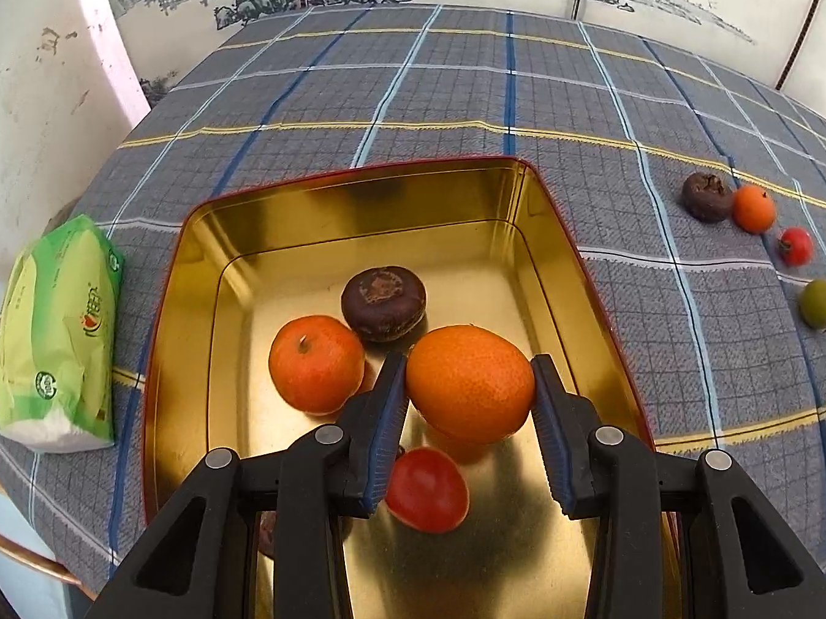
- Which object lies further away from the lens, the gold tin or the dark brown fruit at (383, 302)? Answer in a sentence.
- My answer is the gold tin.
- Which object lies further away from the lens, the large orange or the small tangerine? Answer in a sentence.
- My answer is the small tangerine.
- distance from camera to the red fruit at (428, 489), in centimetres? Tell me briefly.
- Depth: 11.1 centimetres.
